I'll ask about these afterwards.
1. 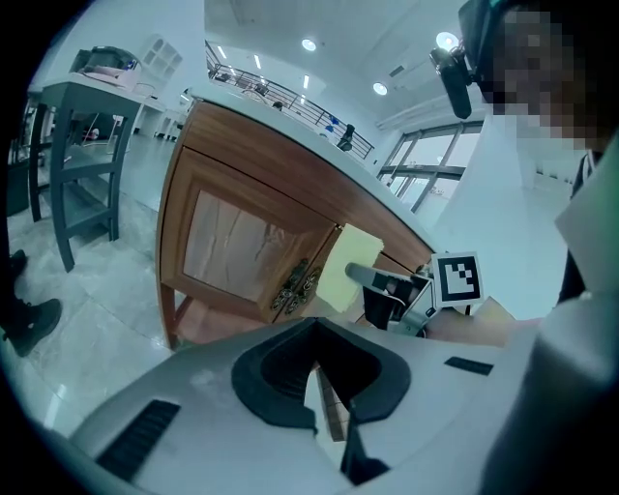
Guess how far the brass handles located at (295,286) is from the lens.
27.9 centimeters
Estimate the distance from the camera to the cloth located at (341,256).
25.1 centimeters
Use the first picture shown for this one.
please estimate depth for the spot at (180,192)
17.9 centimeters
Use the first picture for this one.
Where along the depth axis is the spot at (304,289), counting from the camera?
28.6 centimeters
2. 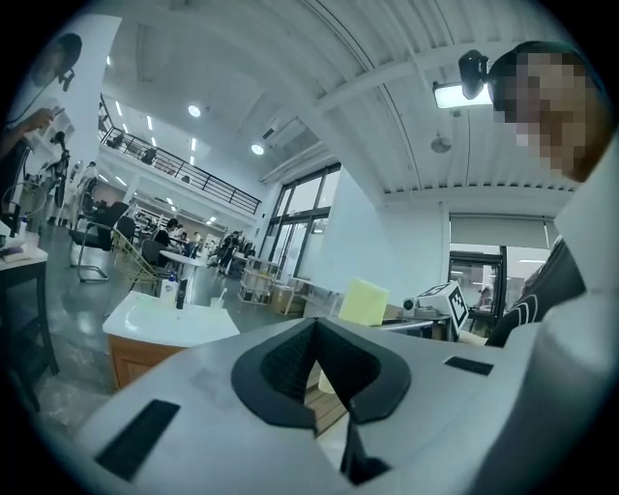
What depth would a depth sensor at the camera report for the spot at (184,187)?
443.2 centimeters
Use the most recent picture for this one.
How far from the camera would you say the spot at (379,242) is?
239.3 centimeters
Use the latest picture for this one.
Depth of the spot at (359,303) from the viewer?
15.1 centimeters
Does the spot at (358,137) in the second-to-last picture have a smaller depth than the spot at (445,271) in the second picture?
no
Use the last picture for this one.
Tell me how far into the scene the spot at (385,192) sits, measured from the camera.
245.6 centimeters
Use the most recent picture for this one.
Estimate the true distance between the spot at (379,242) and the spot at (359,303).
250.6 centimeters
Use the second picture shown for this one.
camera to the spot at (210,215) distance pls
520.5 centimeters
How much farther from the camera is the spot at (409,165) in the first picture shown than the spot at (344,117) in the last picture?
226.1 centimeters
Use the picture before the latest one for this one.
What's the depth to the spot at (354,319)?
37.7 centimeters
